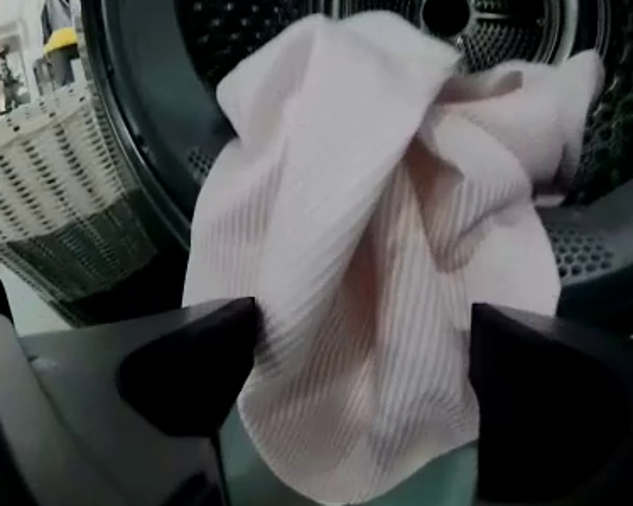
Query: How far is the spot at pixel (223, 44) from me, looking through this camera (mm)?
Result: 258
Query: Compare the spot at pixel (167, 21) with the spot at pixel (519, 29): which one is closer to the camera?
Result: spot at pixel (167, 21)
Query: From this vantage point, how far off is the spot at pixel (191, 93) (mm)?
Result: 182
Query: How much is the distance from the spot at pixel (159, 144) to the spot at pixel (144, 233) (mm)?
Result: 207
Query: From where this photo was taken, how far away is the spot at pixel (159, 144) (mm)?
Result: 176
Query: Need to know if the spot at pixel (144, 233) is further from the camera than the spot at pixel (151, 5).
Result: Yes
